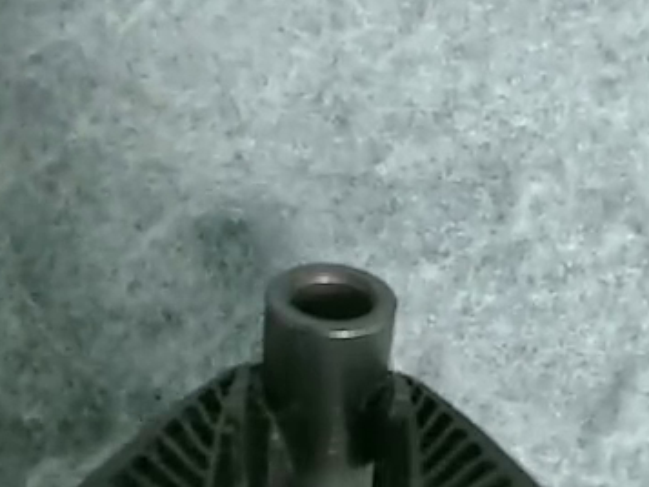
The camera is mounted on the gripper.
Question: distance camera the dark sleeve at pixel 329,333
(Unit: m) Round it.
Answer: About 0.11 m.

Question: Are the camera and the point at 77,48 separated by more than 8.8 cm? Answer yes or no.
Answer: Yes.

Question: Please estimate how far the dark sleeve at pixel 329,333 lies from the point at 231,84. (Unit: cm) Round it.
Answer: About 9 cm.

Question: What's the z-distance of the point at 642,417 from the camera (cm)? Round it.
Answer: About 16 cm.

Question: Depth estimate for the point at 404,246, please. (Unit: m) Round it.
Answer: About 0.17 m.

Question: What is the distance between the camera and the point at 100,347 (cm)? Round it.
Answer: About 17 cm.

